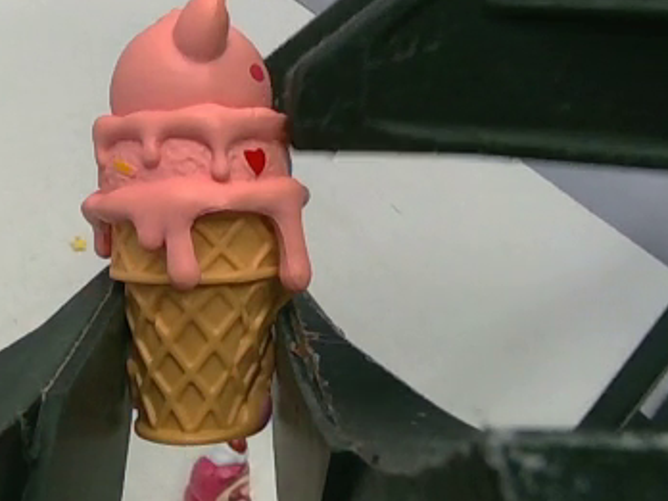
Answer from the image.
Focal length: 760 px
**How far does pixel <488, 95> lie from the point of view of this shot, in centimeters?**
I'd estimate 12.2 centimeters.

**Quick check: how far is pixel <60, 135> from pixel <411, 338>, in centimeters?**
About 35.0 centimeters.

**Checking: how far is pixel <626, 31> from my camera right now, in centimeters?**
Somewhere near 12.1 centimeters.

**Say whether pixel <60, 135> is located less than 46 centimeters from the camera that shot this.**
no

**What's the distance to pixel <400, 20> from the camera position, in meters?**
0.118 meters, roughly.

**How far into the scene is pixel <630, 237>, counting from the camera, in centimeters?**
Its depth is about 87.5 centimeters.

